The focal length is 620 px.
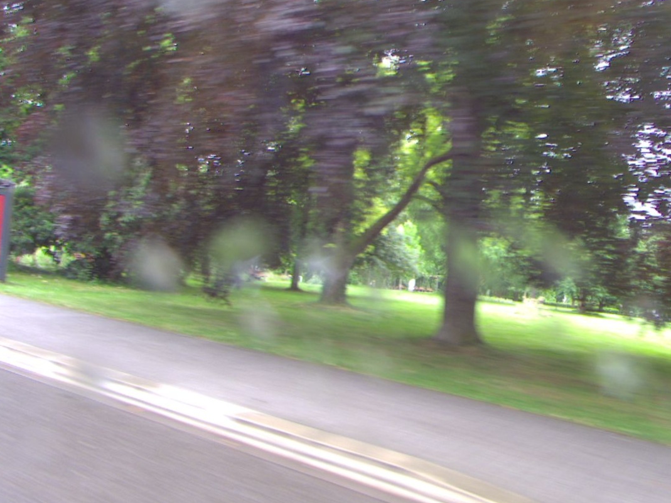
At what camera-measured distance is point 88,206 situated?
12433mm

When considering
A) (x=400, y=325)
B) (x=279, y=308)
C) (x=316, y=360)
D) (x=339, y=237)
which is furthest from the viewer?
(x=339, y=237)

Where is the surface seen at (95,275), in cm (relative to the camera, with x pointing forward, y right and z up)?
(2271, -834, -83)

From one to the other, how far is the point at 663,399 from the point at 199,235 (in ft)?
35.0

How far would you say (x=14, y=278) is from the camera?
778 inches

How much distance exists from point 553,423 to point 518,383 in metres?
2.26

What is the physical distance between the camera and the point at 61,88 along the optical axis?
33.0 feet

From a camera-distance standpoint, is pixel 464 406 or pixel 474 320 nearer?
pixel 464 406

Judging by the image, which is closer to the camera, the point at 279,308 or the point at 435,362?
the point at 435,362

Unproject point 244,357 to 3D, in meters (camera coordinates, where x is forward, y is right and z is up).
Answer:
(9.17, -1.31, -1.51)

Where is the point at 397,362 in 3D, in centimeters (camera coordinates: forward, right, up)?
(997, 101, -174)

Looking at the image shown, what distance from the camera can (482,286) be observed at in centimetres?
1235

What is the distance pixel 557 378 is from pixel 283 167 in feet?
19.8

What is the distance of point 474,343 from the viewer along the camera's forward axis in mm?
11872

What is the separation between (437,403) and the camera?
708 cm

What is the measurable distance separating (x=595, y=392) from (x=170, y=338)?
6788 millimetres

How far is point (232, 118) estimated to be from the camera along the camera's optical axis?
283 inches

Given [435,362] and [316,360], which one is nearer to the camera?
[316,360]

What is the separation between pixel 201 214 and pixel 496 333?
10.6m

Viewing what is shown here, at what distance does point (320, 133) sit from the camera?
20.5 feet

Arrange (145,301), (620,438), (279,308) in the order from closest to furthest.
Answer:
1. (620,438)
2. (145,301)
3. (279,308)

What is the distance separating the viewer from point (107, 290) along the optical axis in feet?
66.2

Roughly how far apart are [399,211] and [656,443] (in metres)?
16.2
